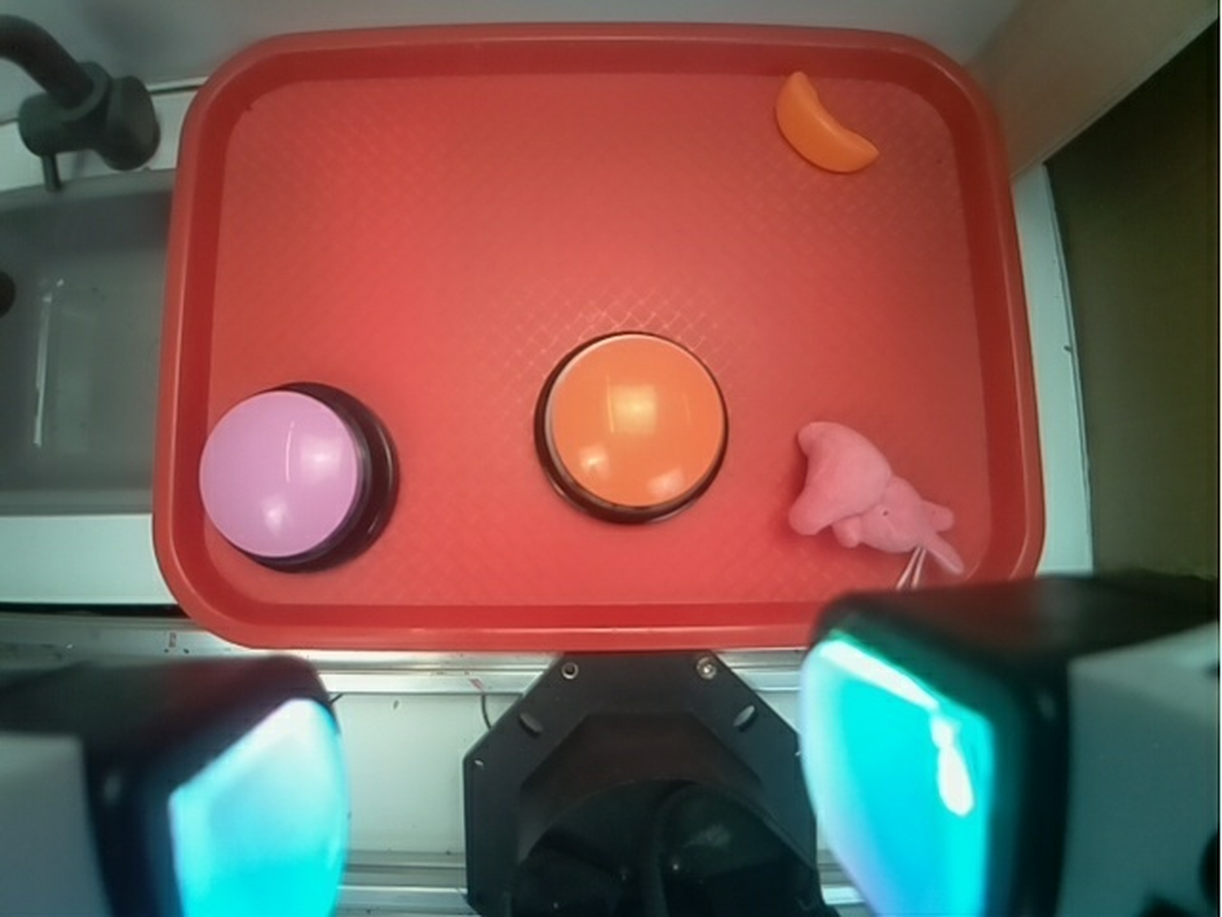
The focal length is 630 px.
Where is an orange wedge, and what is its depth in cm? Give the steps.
Pixel: (825, 125)
Opposite edges: (779, 92), (855, 170)
Size in the image = √((855 − 779)² + (170 − 92)²) = 109 px
Physical size ≈ 5.5 cm
Distance from the camera = focal length × physical size ÷ size in the image = 630 × 5.5 ÷ 109 = 31.8 cm
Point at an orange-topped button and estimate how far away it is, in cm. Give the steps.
Pixel: (632, 425)
Opposite edges: (632, 335), (632, 520)
Size in the image = 520 − 335 = 185 px
Physical size ≈ 7.9 cm
Distance from the camera = focal length × physical size ÷ size in the image = 630 × 7.9 ÷ 185 = 26.9 cm
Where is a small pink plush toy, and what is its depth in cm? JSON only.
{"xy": [865, 495], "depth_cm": 28.1}
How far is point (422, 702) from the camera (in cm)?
28.6
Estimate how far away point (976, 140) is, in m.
0.311
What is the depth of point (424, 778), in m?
0.284
